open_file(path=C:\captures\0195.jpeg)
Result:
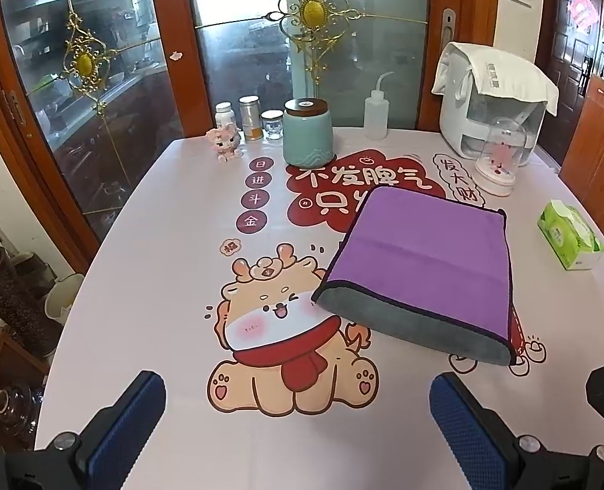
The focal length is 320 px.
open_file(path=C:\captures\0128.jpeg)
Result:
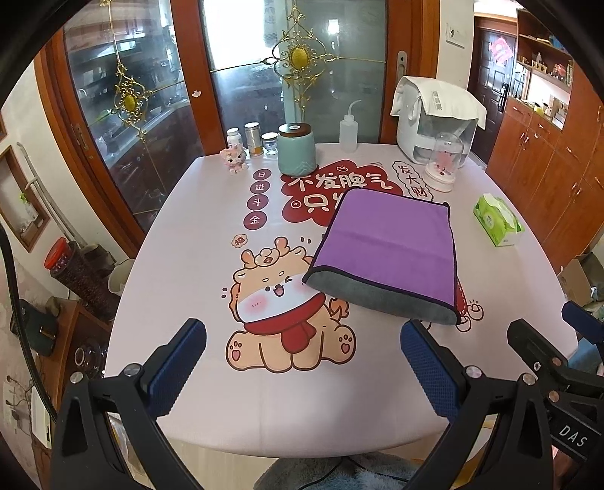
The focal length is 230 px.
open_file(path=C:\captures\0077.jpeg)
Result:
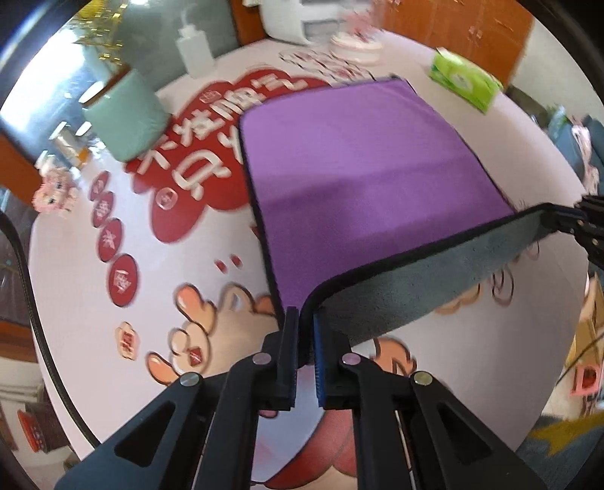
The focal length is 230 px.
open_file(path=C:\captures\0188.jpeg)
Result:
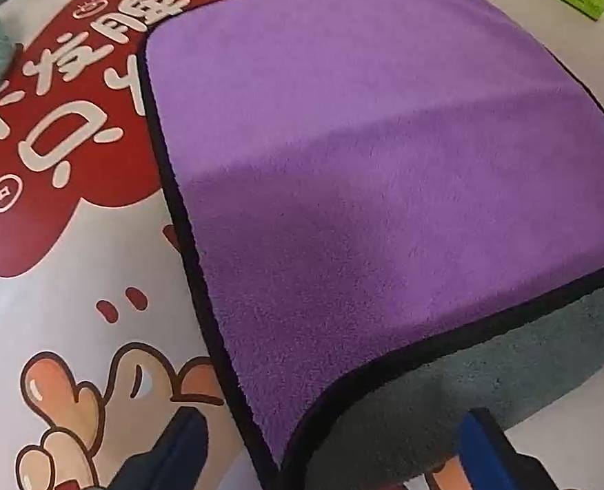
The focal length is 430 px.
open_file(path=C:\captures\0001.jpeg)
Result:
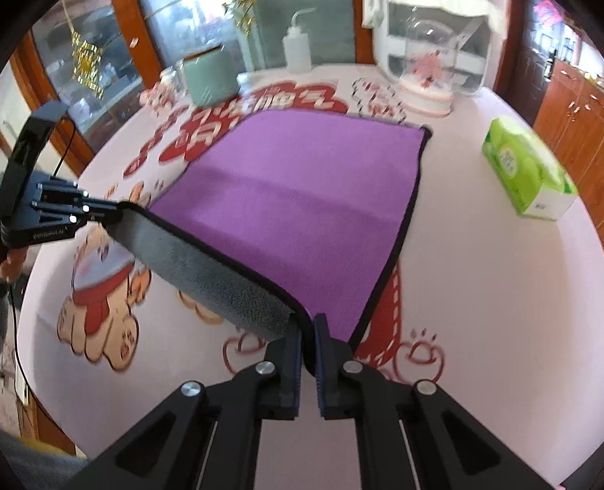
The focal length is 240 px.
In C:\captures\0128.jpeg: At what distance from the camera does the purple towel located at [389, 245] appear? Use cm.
46.1 cm
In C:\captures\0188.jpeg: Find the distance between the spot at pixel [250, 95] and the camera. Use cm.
23.1 cm
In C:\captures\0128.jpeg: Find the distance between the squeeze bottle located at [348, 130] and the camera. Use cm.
67.8 cm
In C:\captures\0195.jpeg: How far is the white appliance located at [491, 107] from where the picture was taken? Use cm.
61.5 cm
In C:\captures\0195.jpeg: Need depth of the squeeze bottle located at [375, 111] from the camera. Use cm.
74.2 cm
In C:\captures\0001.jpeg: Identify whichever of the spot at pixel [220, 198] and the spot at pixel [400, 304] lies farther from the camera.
the spot at pixel [220, 198]
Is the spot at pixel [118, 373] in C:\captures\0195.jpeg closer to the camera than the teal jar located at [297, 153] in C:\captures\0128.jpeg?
yes
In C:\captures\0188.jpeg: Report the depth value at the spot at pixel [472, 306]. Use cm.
17.0 cm
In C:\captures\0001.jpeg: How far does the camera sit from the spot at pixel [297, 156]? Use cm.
28.1 cm
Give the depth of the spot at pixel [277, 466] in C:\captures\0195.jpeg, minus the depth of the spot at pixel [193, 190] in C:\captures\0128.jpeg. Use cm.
-36.8 cm
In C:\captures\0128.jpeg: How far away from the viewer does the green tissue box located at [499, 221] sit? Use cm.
42.0 cm
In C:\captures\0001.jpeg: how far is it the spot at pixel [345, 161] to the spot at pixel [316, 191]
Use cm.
5.8 cm
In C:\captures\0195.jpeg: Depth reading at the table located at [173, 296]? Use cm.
45.5 cm
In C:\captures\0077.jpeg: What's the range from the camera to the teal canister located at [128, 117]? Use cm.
20.6 cm
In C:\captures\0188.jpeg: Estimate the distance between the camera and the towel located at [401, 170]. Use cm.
20.4 cm
